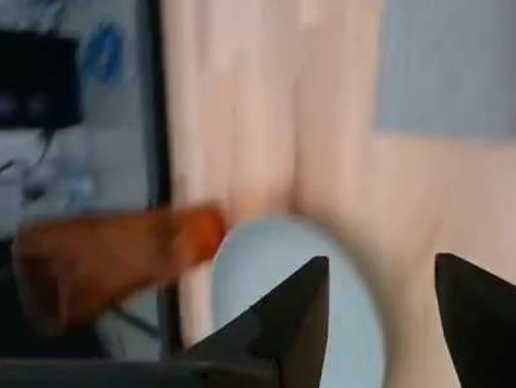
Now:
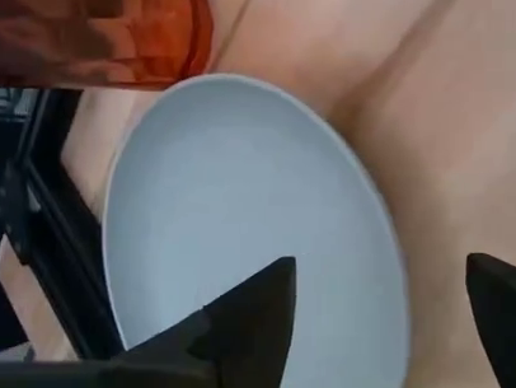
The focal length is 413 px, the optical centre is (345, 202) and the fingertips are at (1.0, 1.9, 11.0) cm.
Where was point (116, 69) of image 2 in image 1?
[189, 258]
